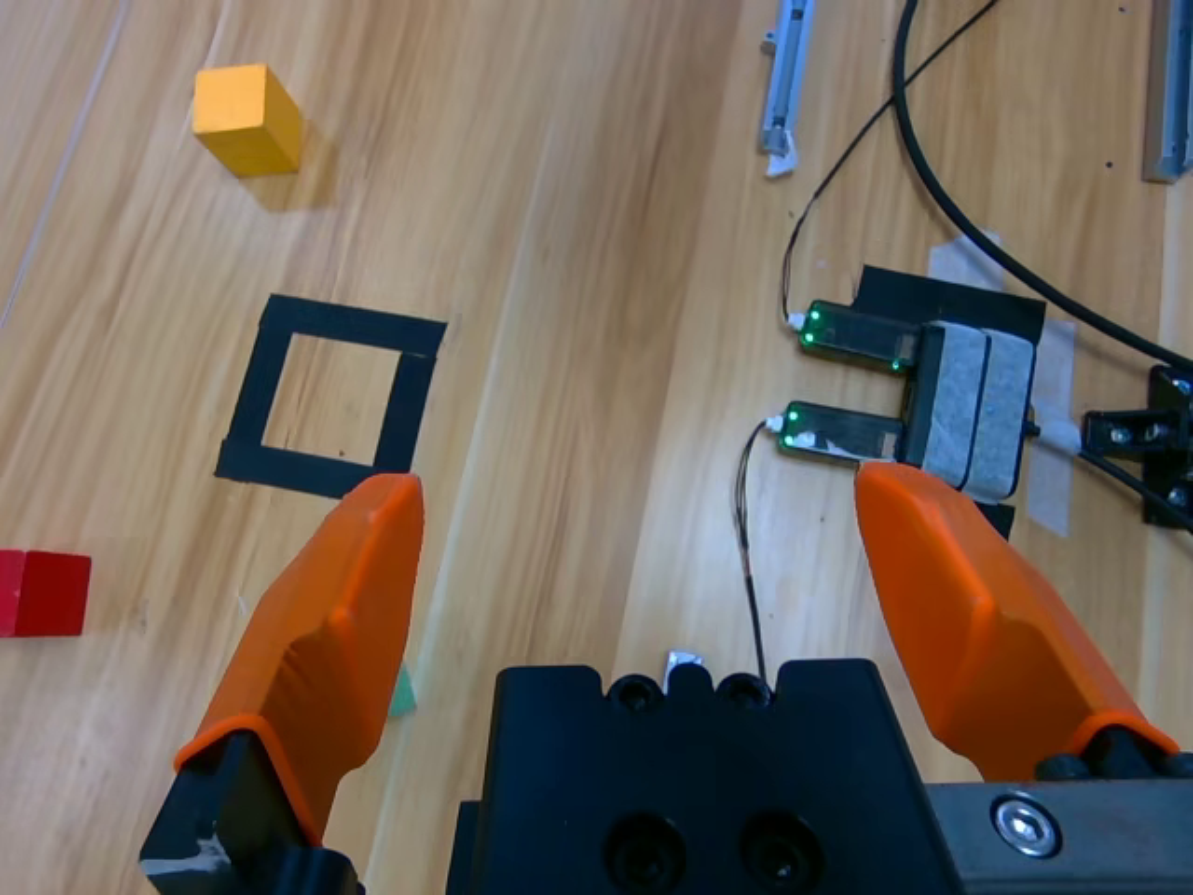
Tell me if the yellow cube at (246,116) is wider than 2.6 cm. -> yes
depth of the yellow cube at (246,116) -> 37.5 cm from the camera.
Find the depth of the red cube at (43,586). -> Close to 34.5 cm.
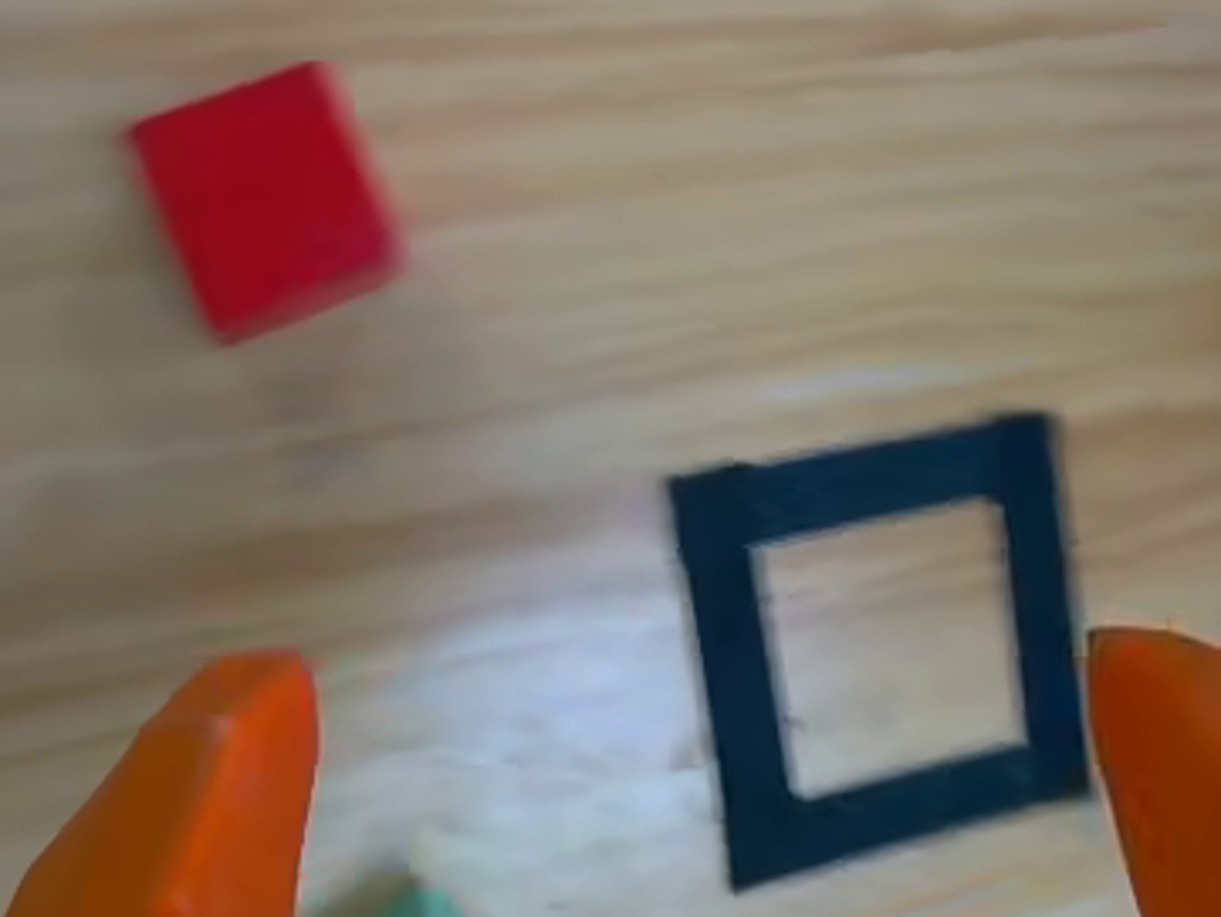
Tell me if the red cube at (268,197) is wider than 9 cm. -> no
depth of the red cube at (268,197) -> 24.6 cm from the camera.
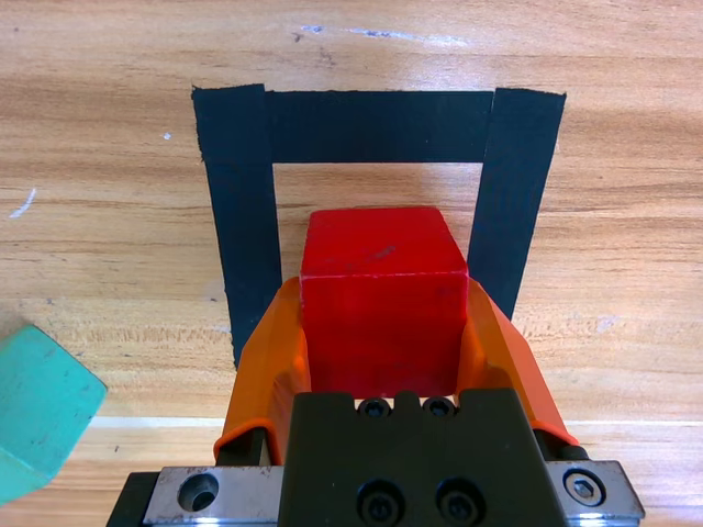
depth of the red cube at (385,273) -> 10.6 cm from the camera.
